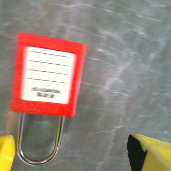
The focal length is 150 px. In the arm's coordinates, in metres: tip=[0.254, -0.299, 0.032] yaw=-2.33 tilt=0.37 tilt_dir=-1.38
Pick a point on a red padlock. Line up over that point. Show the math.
Red padlock: pixel (46, 75)
Going straight down, the gripper lands at: (65, 129)
Error right in the picture ≈ -0.014 m
Error up in the picture ≈ 0.044 m
Picture right, in the arm's axes = (cos(yaw), sin(yaw)) = (cos(-2.33), sin(-2.33)) = (-0.688, -0.725)
Picture up, in the arm's axes = (-sin(yaw), cos(yaw)) = (0.725, -0.688)
Move = error right · picture right + error up · picture up = -0.014 · (-0.688, -0.725) + 0.044 · (0.725, -0.688) = (0.042, -0.020) m
Goal = tip + move = (0.254, -0.299) + (0.042, -0.020) = (0.296, -0.319) m
Length of the move = √(0.042² + (-0.020)²) = 0.047 m
Already lined up (within 0.02 m)? 0.047 ≥ 0.02, so no
